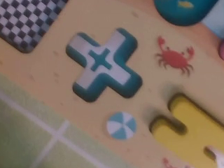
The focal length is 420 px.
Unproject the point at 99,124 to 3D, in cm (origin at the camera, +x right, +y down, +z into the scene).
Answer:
(-0.6, 1.9, 19.6)

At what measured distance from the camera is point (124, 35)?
0.19 m

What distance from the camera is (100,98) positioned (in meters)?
0.19

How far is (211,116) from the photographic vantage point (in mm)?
192

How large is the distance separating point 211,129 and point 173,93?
24mm

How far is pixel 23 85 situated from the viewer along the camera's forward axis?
0.633 feet

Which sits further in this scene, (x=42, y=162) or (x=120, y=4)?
(x=42, y=162)

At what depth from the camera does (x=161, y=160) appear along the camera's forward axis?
0.659 feet

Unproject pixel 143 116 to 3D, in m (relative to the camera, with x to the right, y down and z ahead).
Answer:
(0.015, 0.015, 0.195)

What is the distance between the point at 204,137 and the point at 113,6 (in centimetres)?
7.2

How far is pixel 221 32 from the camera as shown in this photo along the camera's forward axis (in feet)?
0.60

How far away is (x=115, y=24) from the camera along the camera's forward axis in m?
0.18

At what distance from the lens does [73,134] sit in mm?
199

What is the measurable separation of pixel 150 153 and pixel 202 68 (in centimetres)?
4.8

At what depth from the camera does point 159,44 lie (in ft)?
0.61

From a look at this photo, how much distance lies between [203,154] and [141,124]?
1.26 inches

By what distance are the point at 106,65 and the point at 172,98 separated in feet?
0.11

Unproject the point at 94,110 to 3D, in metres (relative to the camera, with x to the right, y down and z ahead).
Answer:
(-0.008, 0.012, 0.194)

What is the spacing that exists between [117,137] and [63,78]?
0.122 ft
